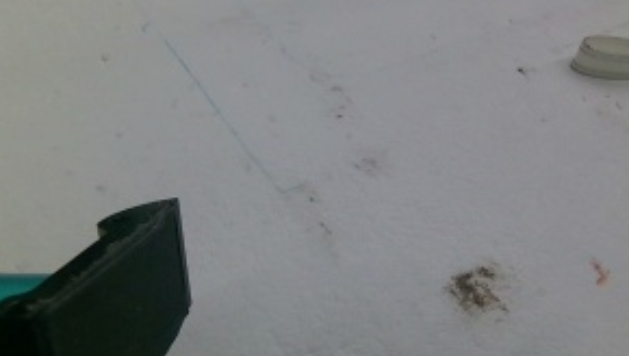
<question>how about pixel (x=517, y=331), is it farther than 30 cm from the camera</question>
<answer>No.</answer>
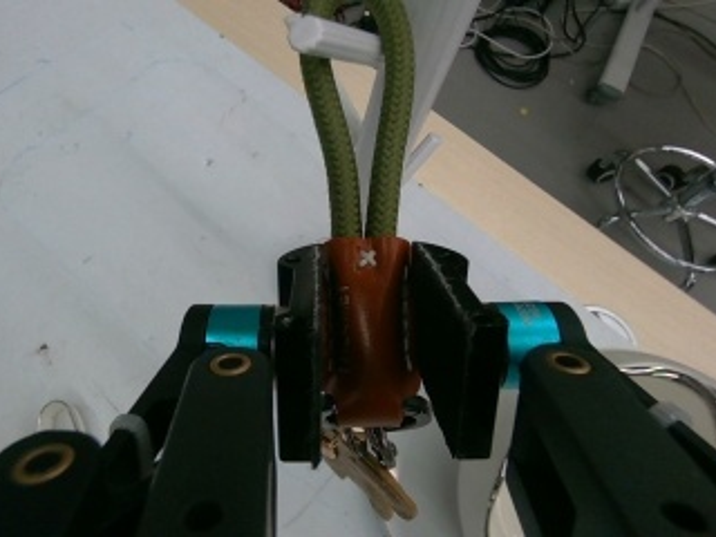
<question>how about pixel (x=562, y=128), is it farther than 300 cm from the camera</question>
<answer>No.</answer>
